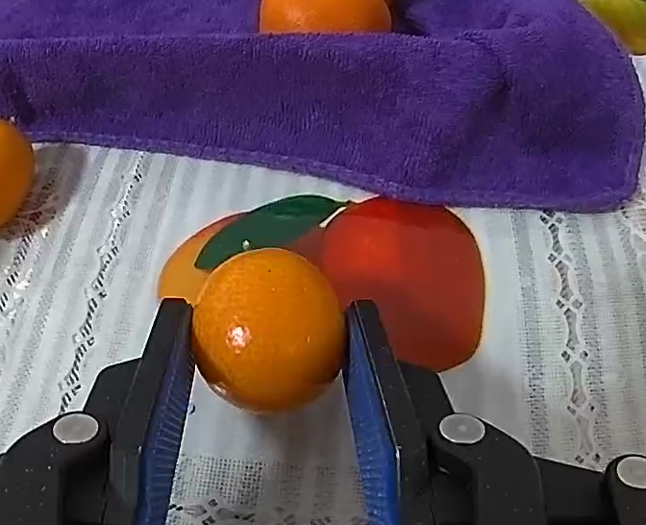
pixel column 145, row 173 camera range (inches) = 6.8
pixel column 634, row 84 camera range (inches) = 5.9
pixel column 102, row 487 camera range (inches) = 2.8
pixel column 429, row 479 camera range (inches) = 3.0
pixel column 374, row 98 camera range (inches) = 5.9
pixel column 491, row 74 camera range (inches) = 5.6
